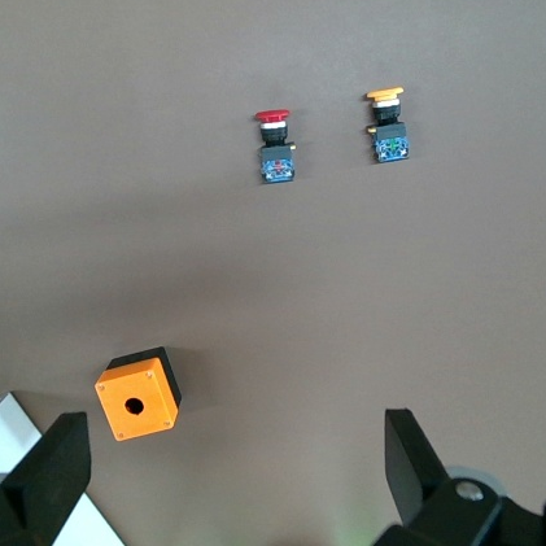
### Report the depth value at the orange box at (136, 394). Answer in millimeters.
around 574 millimeters

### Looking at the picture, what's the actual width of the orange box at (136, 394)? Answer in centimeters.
around 8.5 centimeters

